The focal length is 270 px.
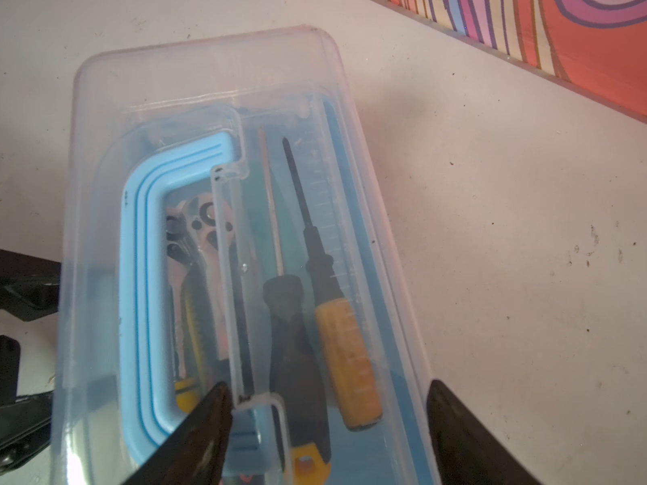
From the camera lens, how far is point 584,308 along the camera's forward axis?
240mm

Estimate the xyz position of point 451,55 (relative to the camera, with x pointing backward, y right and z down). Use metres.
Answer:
(-0.320, 0.151, -0.207)

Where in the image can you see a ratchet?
(207, 227)

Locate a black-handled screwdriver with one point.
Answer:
[298, 361]

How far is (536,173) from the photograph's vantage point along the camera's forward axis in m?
0.278

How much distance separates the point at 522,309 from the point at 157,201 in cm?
28.4

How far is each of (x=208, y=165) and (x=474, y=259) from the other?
0.763 feet

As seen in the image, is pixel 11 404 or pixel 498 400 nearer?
pixel 11 404

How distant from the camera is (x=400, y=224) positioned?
25.7 cm

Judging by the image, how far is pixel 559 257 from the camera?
253mm

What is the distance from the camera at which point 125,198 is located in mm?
122

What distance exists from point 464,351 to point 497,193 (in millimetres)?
148

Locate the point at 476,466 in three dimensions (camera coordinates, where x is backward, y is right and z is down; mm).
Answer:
(-63, 36, 49)

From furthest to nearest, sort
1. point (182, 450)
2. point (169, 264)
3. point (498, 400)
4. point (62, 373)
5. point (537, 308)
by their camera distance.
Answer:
point (537, 308)
point (498, 400)
point (169, 264)
point (62, 373)
point (182, 450)

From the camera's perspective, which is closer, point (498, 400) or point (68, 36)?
point (498, 400)

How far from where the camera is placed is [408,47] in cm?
32.2

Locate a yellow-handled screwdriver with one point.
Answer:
(347, 357)

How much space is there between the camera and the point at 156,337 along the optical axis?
0.108 m

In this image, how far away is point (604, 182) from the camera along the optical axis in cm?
27.8

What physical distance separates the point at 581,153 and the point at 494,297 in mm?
186
